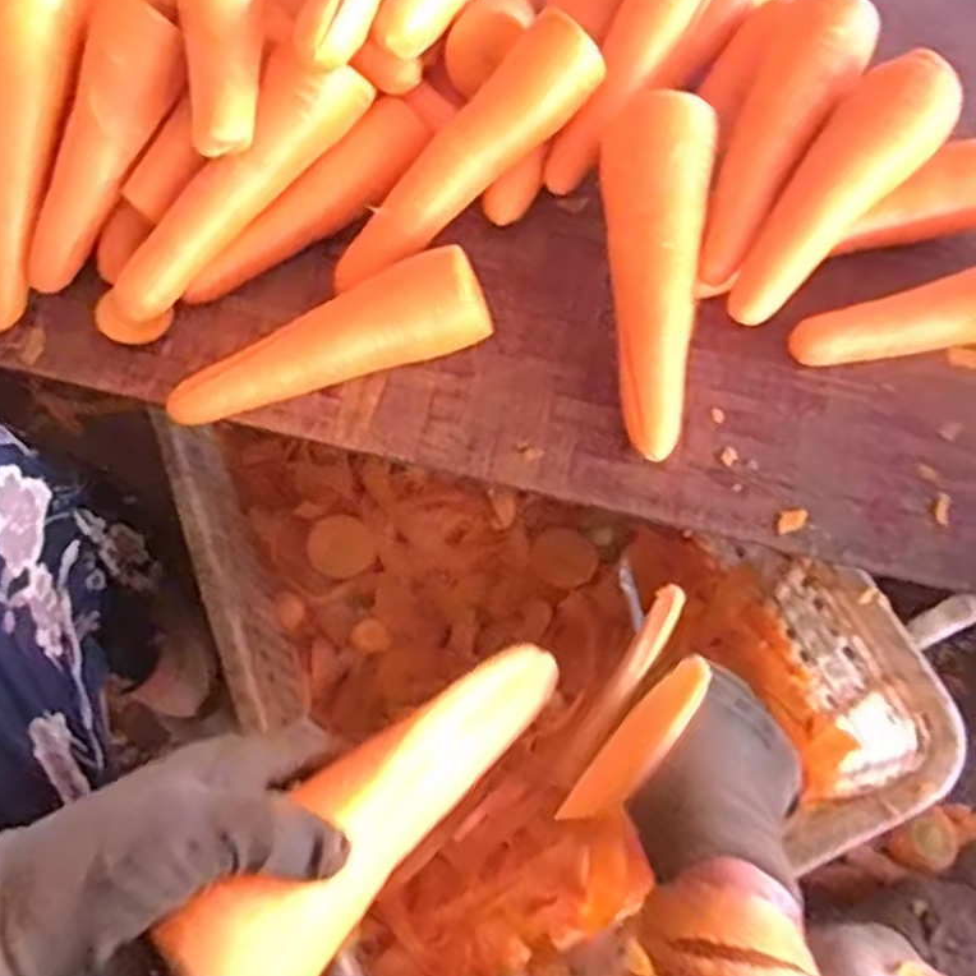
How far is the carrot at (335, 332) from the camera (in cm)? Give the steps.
Edge pixels: (171, 417), (480, 284)
Actual size ≈ 19.1 cm
Apparent size = √((480 - 171)² + (417 - 284)²) = 336 px
Focal length ≈ 880 px
Depth = focal length × actual size / apparent size = 880 × 19.1 / 336 = 50.0 cm
